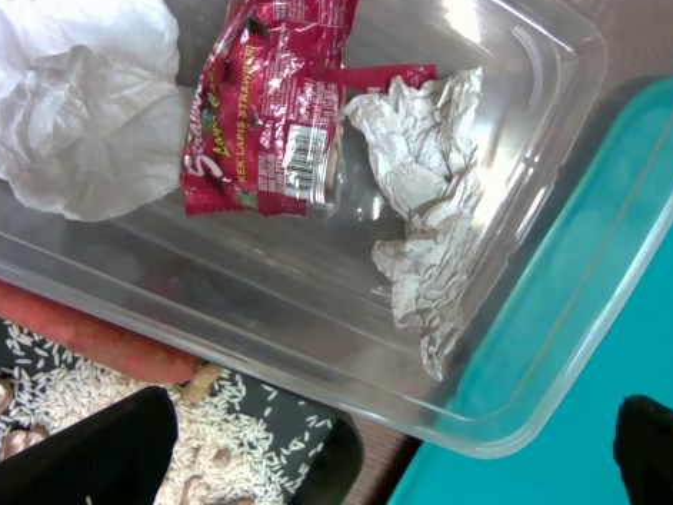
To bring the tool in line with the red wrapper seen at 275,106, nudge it left.
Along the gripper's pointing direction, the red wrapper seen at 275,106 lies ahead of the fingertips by 0.14 m.
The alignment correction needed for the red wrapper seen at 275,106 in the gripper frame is 0.05 m left and 0.04 m up.
